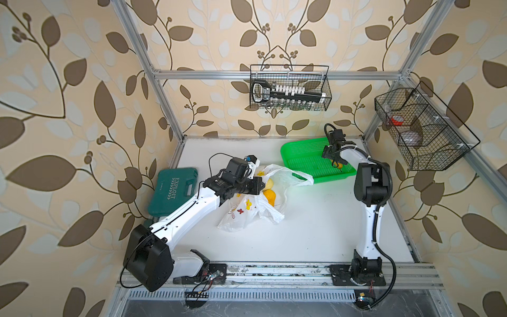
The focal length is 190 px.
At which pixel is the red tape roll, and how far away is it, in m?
(397, 120), 0.828 m
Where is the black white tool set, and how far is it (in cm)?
(263, 91), 85.6 cm
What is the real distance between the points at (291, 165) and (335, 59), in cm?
56.4
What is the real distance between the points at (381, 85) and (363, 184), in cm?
66.6
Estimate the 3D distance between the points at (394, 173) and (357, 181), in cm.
52.5
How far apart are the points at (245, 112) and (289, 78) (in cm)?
31.8
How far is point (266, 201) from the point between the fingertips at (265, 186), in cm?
7.6
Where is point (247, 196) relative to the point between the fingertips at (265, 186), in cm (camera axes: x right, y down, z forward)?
-7.2, 3.8, -0.9
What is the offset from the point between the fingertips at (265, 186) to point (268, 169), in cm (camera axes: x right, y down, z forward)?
1.5, -6.6, 6.4
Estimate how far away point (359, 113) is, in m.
1.124
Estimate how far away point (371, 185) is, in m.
0.618
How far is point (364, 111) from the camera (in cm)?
111.5
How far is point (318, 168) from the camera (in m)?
1.082
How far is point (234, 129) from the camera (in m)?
1.227
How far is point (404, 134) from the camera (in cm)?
72.3
